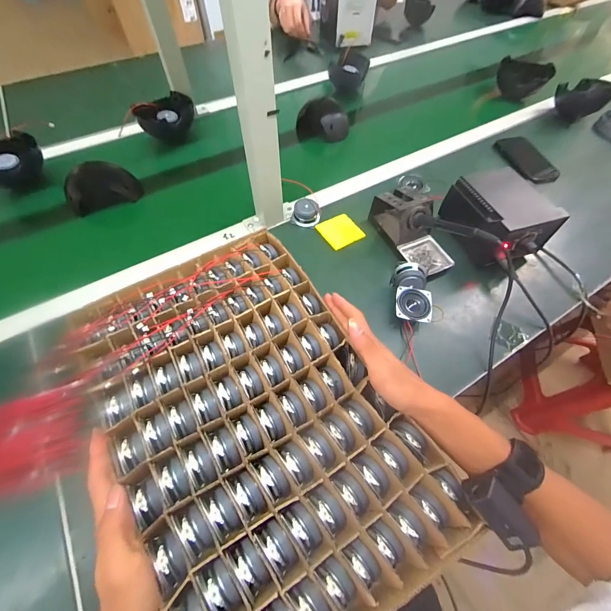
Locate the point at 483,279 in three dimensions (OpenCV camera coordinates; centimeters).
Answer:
(30.2, -4.5, 50.4)

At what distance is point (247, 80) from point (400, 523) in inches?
20.11

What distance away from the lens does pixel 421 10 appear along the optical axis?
41.21 inches

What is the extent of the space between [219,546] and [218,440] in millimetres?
94

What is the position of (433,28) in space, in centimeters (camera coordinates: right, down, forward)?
(59.5, -128.4, 137.2)

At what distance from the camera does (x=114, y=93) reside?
35.04 inches

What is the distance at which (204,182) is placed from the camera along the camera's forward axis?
0.669 metres

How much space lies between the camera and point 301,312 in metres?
0.403

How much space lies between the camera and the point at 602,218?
731 mm

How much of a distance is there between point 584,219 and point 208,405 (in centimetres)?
98.7

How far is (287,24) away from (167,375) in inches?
42.78

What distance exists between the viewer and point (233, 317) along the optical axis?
15.34 inches

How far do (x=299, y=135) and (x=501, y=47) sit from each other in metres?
1.210

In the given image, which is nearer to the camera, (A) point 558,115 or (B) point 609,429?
(A) point 558,115

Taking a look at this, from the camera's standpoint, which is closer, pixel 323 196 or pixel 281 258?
pixel 281 258

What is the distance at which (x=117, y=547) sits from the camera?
9.32 inches

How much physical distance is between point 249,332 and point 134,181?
1.439 ft

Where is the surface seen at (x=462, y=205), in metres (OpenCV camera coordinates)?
(0.264, -0.167, 0.497)

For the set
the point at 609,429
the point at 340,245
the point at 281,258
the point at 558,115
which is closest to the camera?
the point at 281,258

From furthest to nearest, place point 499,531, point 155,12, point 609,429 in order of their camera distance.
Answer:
1. point 609,429
2. point 155,12
3. point 499,531

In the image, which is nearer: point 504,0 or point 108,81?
point 108,81

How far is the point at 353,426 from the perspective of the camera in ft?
1.081

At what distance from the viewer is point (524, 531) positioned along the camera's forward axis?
0.898ft
